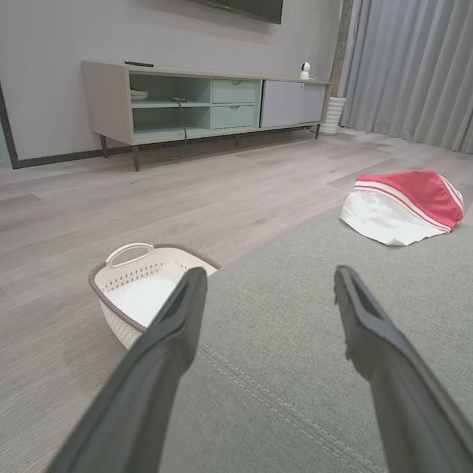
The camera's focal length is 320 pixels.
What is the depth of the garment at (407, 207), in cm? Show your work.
True size ≈ 19.9 cm
Edges: (341, 214), (462, 203)
Size in pixels = √((462 − 341)² + (214 − 203)²) = 121 px
Depth = focal length × true size / size in pixels = 320 × 19.9 / 121 = 52.6 cm
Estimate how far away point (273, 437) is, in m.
0.237
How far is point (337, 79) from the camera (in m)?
3.228
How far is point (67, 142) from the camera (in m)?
1.727
